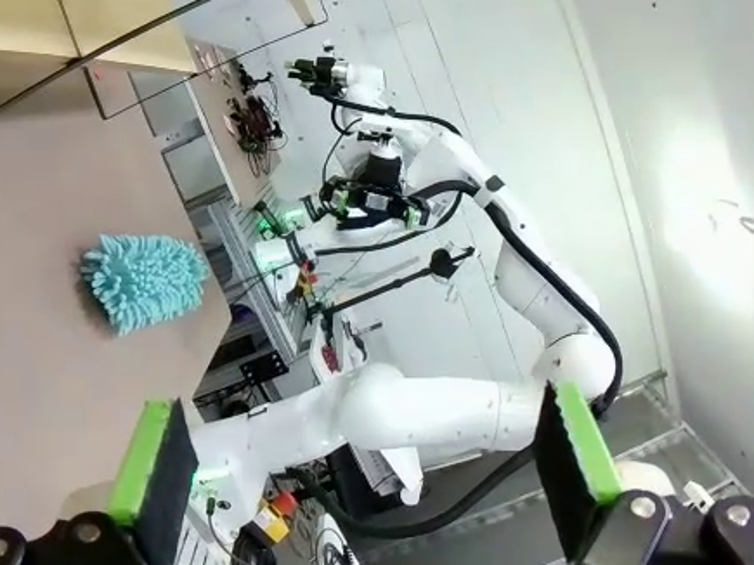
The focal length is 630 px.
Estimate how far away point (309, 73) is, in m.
2.062
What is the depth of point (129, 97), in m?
0.987
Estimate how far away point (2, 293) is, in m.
0.496
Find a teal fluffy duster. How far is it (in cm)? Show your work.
Location: (146, 279)
Endpoints: (134, 236), (161, 321)
Apparent size = √((161 − 134)² + (321 − 236)²) = 89 px
Actual size ≈ 10.7 cm
Depth = focal length × actual size / apparent size = 630 × 10.7 / 89 = 75.7 cm
